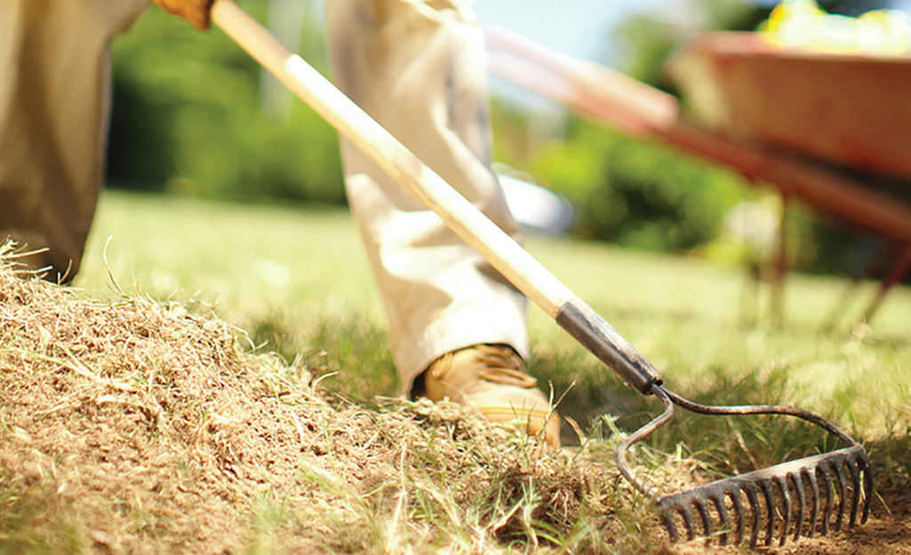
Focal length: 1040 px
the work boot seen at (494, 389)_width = 0.3 feet.
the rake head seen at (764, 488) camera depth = 4.1 feet.
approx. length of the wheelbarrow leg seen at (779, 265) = 1.2 feet.
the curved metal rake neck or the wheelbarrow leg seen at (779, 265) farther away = The wheelbarrow leg.
